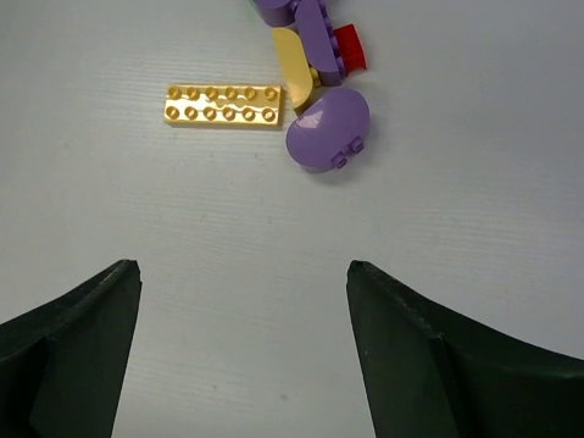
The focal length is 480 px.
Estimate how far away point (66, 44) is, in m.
0.432
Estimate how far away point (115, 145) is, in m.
0.408
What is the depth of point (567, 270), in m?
0.307
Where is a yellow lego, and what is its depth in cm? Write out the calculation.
Position in the image: (249, 105)
Edge pixels: (165, 103), (281, 106)
Size in pixels = sqrt((281 - 165)**2 + (106 - 103)**2) = 116 px
Real size ~ 9.5 cm
Depth = focal length * real size / size in pixels = 480 * 9.5 / 116 = 39.3 cm
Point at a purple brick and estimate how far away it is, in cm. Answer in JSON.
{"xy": [278, 1], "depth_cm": 34.7}
